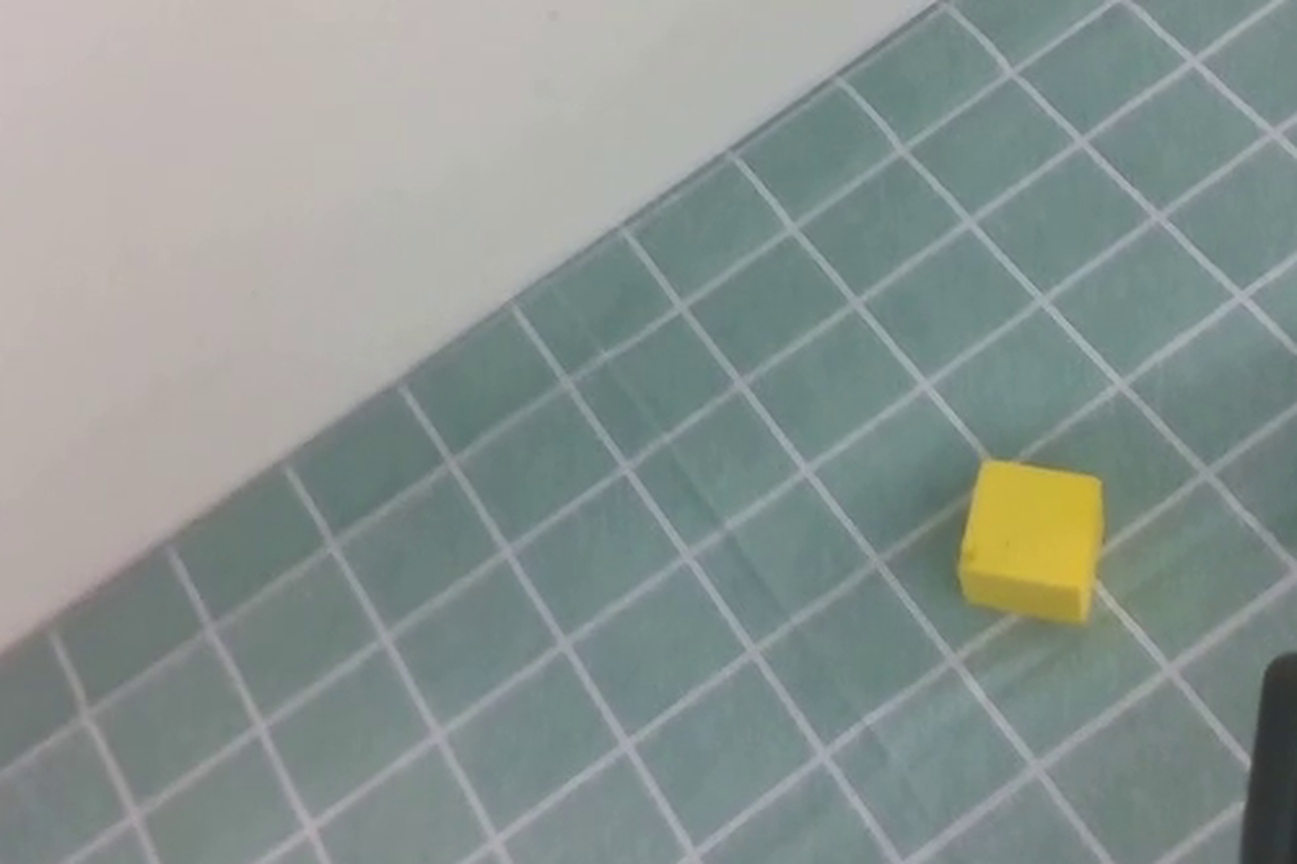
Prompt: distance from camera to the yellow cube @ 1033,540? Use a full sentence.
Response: The estimated depth of the yellow cube @ 1033,540 from the camera is 17.8 inches.

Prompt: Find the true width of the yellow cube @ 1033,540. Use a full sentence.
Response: The yellow cube @ 1033,540 has a width of 1.5 inches.

